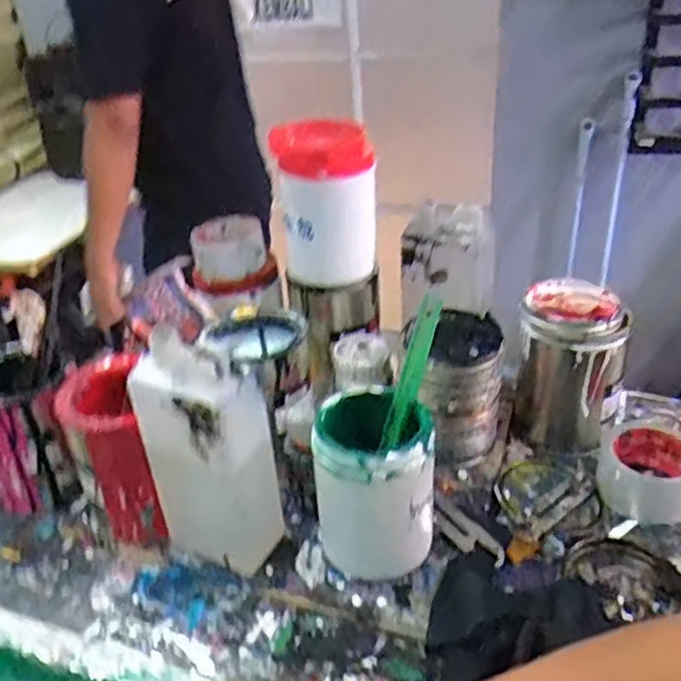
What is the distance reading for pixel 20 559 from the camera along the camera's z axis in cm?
68.0

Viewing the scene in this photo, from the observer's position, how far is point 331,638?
579mm

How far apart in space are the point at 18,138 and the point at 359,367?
1716mm

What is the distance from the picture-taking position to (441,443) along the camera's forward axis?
2.282ft

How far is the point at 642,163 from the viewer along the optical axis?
1.83m

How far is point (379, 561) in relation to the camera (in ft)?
2.03

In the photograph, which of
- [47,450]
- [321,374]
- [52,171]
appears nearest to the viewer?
[47,450]

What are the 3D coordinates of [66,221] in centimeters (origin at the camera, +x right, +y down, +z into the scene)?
(-81.4, -35.3, 206.5)

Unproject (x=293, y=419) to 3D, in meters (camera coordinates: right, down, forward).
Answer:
(-0.043, 0.072, 0.638)

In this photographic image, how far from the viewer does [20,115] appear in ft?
6.52

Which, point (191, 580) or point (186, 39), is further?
point (186, 39)

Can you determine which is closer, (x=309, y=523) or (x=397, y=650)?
(x=397, y=650)

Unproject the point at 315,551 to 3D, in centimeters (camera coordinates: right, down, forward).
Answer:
(-2.3, 19.4, 63.7)

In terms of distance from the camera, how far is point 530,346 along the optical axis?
72.1 cm

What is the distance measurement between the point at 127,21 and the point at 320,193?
2.591 feet

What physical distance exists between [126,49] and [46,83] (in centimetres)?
79.6

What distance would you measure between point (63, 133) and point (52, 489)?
5.245ft

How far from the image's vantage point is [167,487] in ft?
2.02

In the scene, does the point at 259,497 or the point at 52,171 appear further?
the point at 52,171

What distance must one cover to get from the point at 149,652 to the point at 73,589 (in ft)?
0.37

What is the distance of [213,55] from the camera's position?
1348 mm

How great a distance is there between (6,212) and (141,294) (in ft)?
4.92

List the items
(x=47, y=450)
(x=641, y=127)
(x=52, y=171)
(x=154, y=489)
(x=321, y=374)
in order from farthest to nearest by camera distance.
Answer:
(x=52, y=171) → (x=641, y=127) → (x=321, y=374) → (x=47, y=450) → (x=154, y=489)
